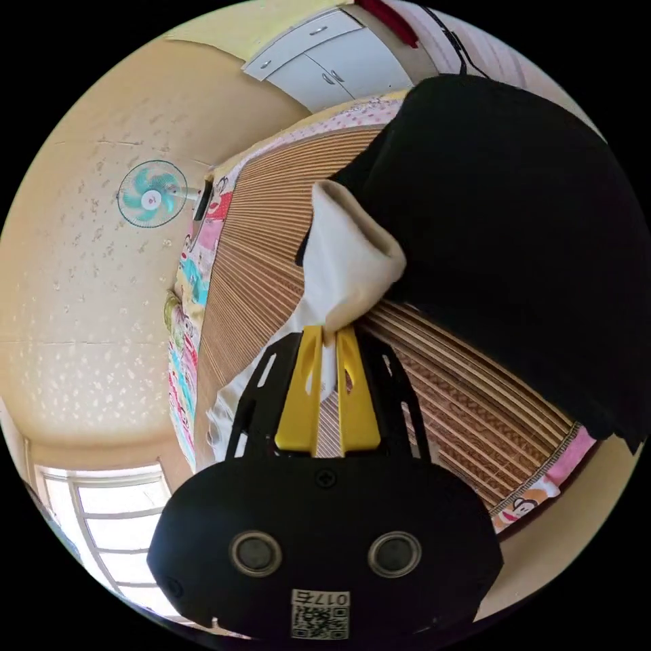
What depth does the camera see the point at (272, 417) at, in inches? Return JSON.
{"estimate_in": 2.6}
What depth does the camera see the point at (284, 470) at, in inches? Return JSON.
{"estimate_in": 1.8}
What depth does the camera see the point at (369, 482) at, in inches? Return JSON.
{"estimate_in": 1.7}
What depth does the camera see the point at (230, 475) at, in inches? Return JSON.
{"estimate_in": 1.7}
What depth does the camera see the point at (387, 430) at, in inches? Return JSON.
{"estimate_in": 2.5}
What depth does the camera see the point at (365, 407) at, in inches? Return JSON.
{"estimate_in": 2.8}
